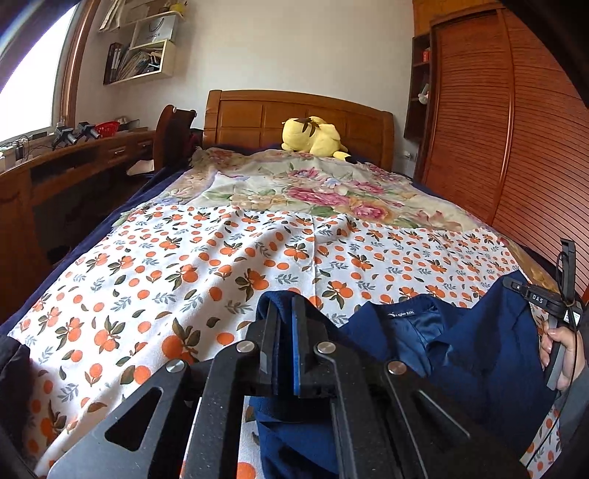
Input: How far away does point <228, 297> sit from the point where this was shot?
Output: The camera is 0.29 m from point <228, 297>.
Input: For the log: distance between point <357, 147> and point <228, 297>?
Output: I'd say 1.60 m.
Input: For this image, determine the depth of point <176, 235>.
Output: I'd say 0.44 m.
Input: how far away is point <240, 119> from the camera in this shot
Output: Approximately 1.37 m.
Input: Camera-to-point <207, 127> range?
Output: It's roughly 1.36 m from the lens.
